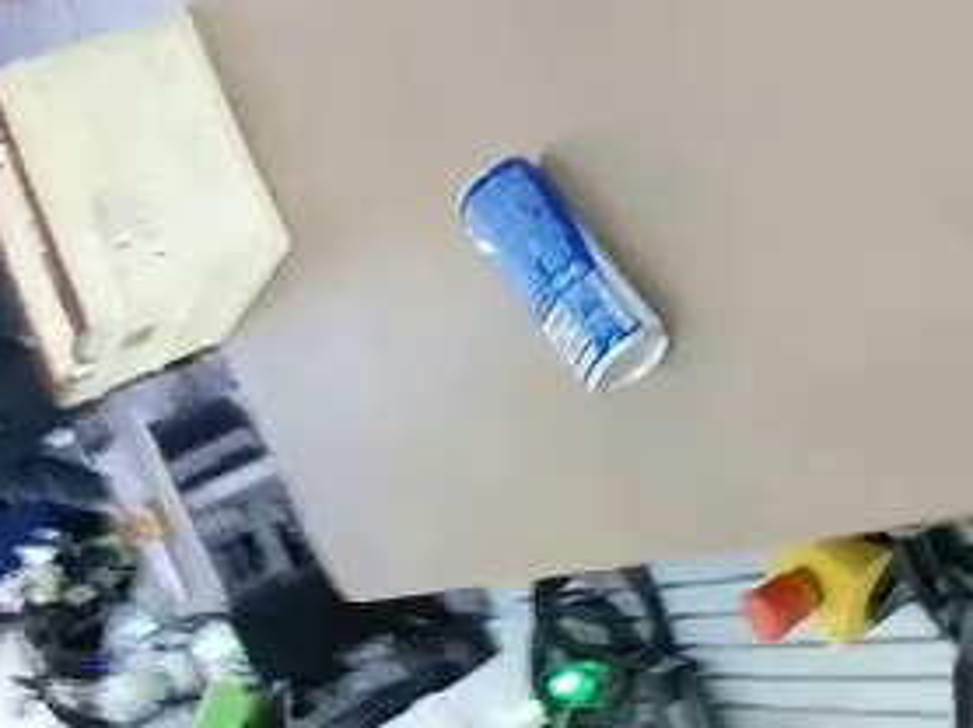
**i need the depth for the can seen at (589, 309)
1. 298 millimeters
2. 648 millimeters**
2.

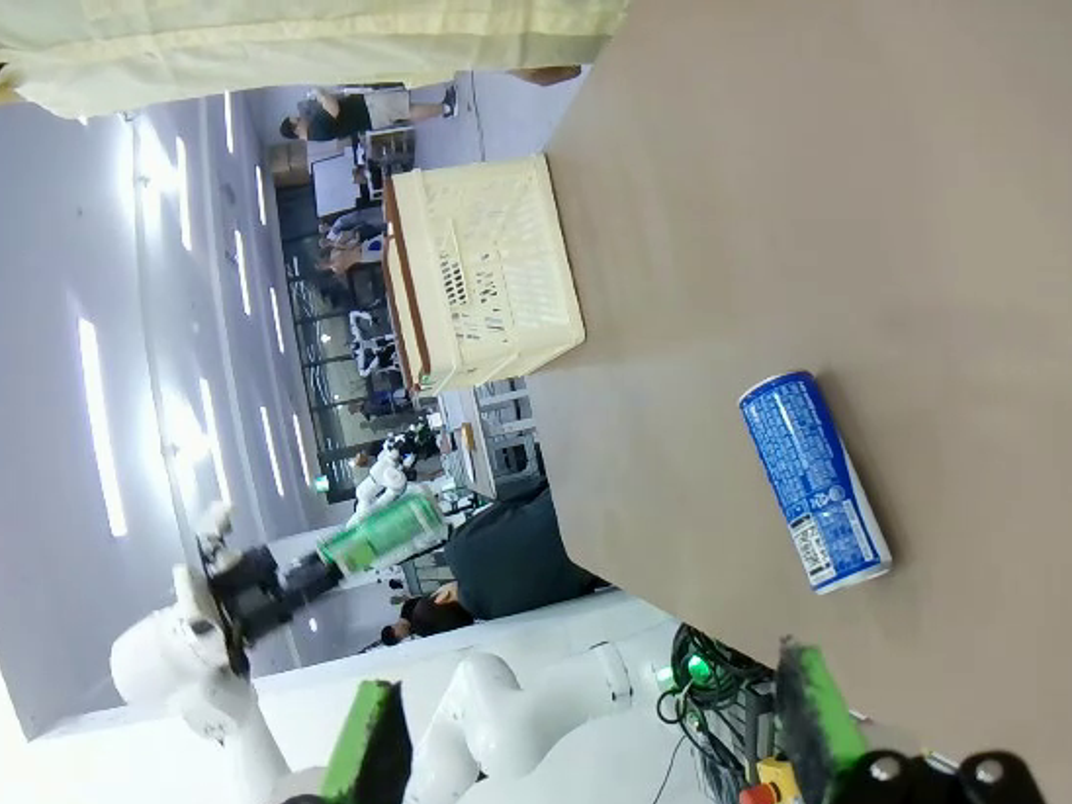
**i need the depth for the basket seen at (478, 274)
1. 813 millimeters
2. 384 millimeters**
1.

